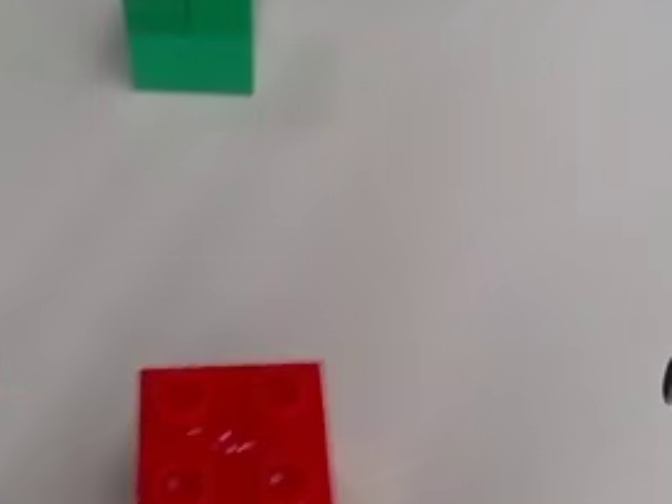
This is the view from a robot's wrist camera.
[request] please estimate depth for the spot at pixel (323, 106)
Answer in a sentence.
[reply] It's roughly 0.246 m from the lens.
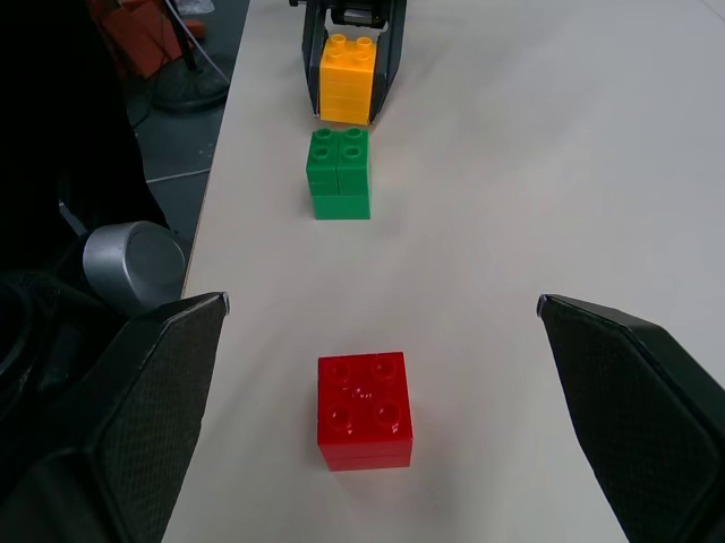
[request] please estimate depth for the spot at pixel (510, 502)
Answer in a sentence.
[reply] It's roughly 0.153 m from the lens.
